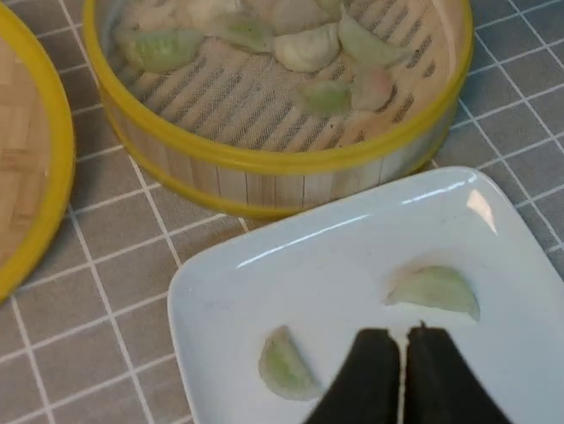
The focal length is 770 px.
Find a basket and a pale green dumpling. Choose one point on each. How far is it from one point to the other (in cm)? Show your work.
Basket: pixel (242, 167), depth ≈ 45.7 cm
Pale green dumpling: pixel (287, 377), depth ≈ 43.9 cm
Gap across the image ≈ 12.3 cm
Depth gap = 45.7 - 43.9 = 1.8 cm
Total distance = √(gap across the image² + depth gap²) = √(12.3² + 1.8²) = 12.4 cm
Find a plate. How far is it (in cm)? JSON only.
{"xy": [303, 274], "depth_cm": 48.5}
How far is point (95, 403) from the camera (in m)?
0.436
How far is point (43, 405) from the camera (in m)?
0.432
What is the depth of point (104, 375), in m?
0.445
